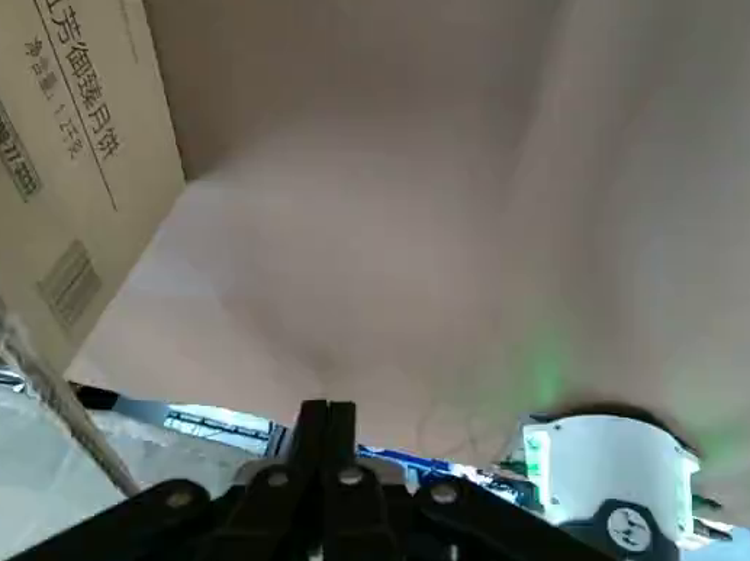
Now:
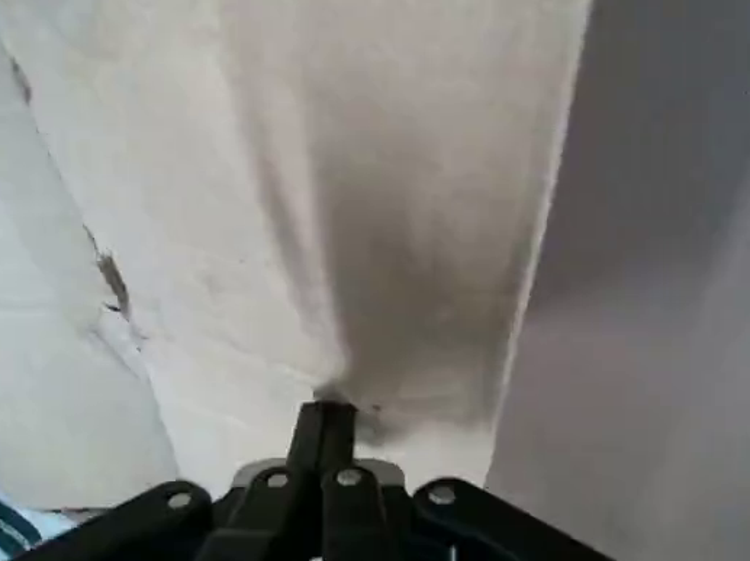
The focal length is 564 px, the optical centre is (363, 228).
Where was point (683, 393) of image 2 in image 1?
[315, 241]
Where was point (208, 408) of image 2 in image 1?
out of view
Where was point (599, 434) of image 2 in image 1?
[278, 277]
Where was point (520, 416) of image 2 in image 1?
[222, 263]
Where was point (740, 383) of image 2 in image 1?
[345, 232]
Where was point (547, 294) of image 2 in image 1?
[199, 160]
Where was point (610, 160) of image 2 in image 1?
[195, 51]
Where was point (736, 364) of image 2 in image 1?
[336, 216]
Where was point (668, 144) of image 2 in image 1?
[226, 40]
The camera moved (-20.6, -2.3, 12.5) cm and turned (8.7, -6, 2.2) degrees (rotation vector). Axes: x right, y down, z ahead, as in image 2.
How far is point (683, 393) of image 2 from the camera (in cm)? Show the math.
In image 1: (315, 241)
Lens distortion: small
Without the rotation = (315, 241) rotated by (-8.7, 6, -2.2) degrees = (376, 328)
Disparity in x = 376 - 683 = -307 px
Pixels from centre = 376 - 363 = 13 px
Depth = (focal length × move right - pixels from centre × move ahead) / disparity = (564 × (-20.6) - 13 × 12.5) / (-307) = (-11618.4 - 162.5) / (-307) = -11780.9 / (-307) = 38.4 cm
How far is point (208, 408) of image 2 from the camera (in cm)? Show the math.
In image 1: out of view, so can't triangulate
Depth by eye ≈ 25.8 cm
